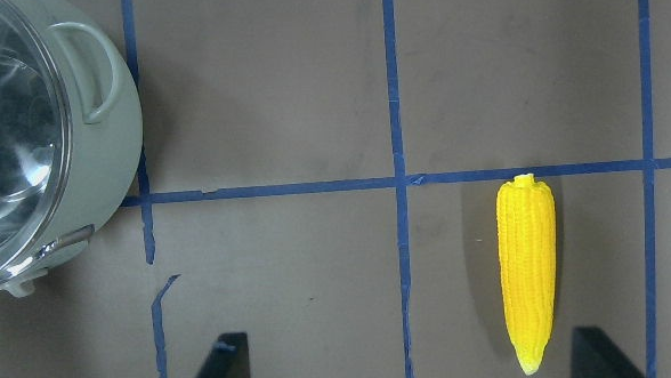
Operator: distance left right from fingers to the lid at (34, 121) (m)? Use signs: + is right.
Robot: -0.305
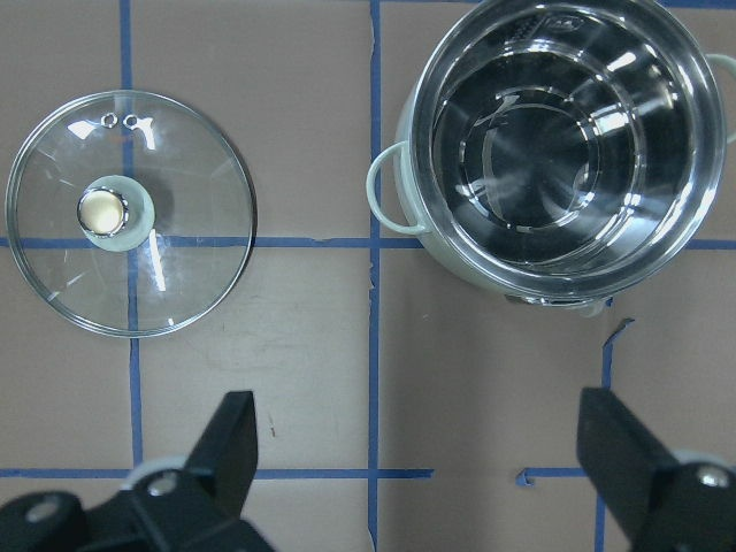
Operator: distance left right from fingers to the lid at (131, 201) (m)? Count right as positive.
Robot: -0.237
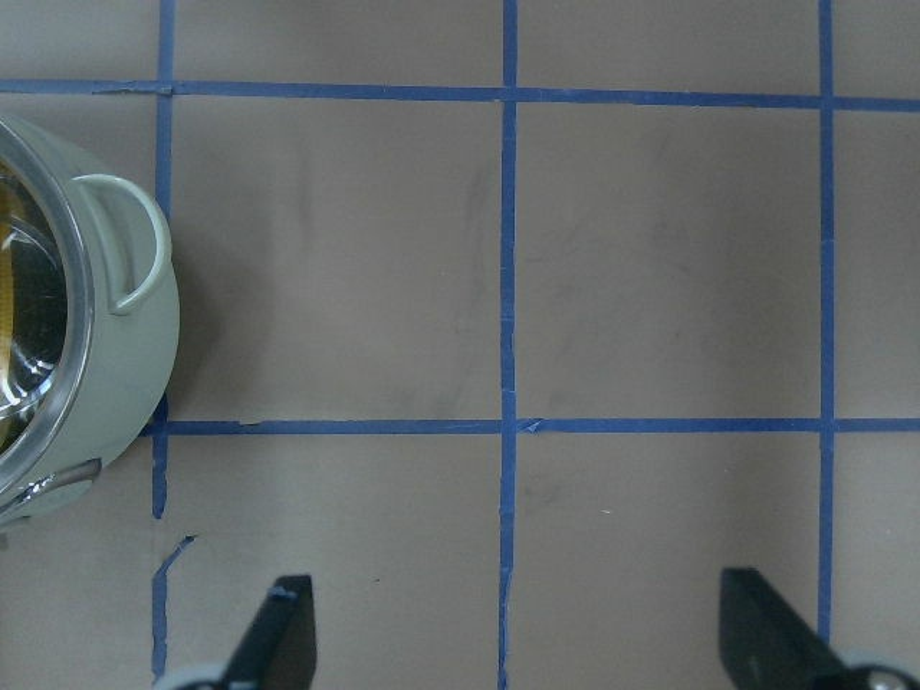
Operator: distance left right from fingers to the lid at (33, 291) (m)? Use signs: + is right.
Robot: -0.285
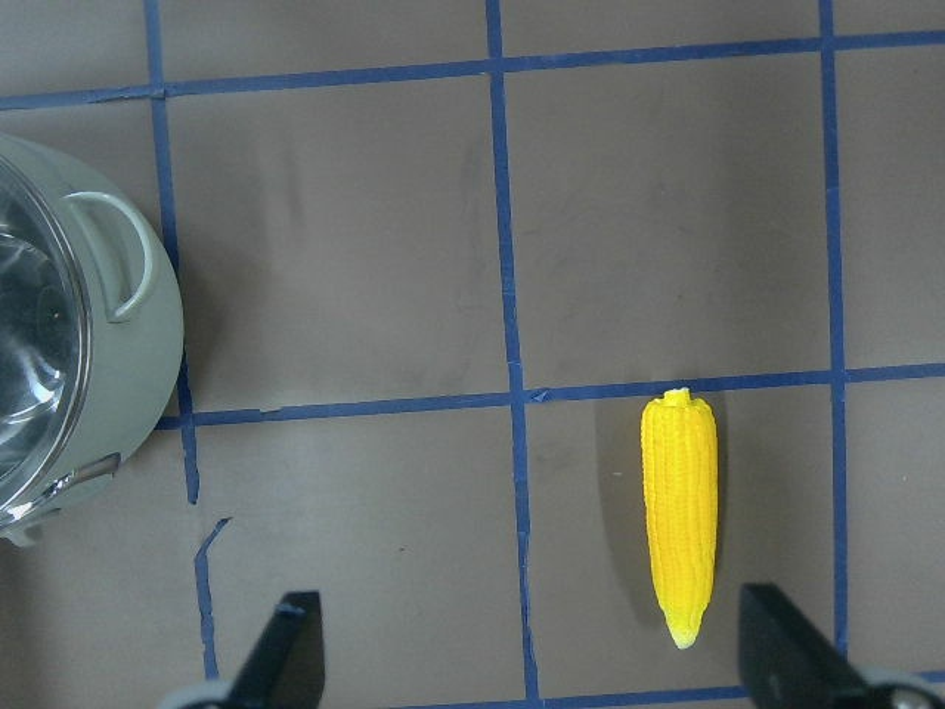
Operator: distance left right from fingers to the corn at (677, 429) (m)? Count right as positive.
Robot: 0.121
